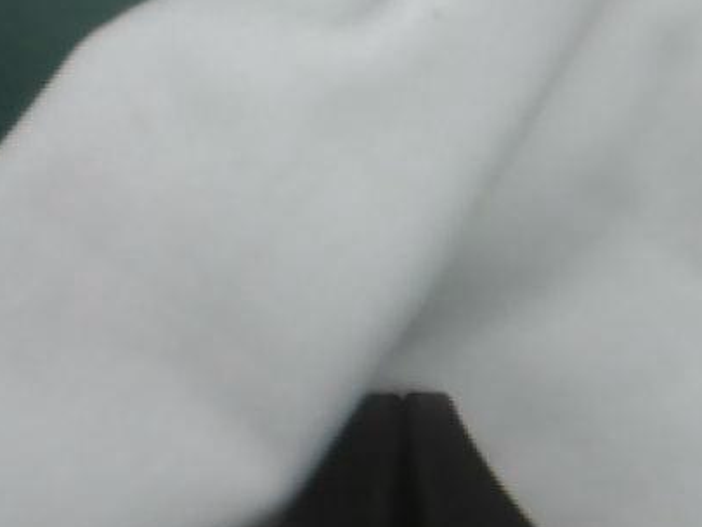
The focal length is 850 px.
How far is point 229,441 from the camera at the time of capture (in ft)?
0.37

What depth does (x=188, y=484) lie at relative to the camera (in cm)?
11.1

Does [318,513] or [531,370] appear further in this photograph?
[531,370]

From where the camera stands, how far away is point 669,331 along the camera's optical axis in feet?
0.41

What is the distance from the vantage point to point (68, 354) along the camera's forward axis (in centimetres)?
11.0

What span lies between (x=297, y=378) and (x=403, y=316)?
0.053 ft

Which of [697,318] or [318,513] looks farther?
[697,318]

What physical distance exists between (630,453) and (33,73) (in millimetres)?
100

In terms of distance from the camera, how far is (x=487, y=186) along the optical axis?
0.12 m

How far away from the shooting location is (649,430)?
125 mm

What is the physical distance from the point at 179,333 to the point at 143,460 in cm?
1.6

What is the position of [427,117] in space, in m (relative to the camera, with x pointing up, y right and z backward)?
(0.019, 0.010, -0.111)

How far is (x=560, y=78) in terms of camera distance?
117 millimetres

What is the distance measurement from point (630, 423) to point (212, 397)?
60 millimetres

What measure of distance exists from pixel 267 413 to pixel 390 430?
1.8 centimetres

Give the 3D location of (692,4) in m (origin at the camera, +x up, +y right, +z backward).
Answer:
(0.037, 0.049, -0.120)

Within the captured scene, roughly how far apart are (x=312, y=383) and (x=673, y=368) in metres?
0.05

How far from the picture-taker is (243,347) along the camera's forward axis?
11.2 cm

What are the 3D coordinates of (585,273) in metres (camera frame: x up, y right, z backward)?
(-0.001, 0.034, -0.123)

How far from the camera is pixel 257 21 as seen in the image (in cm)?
11.1

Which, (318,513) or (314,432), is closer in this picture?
(318,513)
